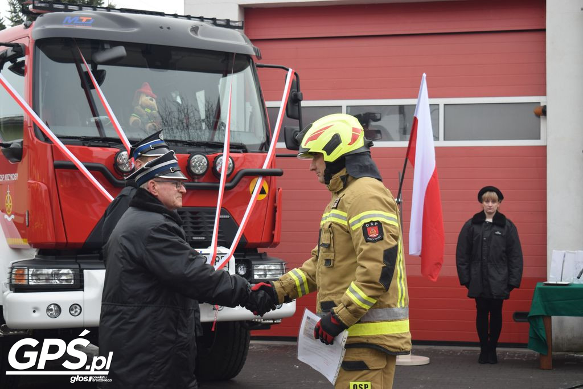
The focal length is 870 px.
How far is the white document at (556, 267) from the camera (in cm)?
942.2
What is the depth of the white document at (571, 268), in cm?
939.1
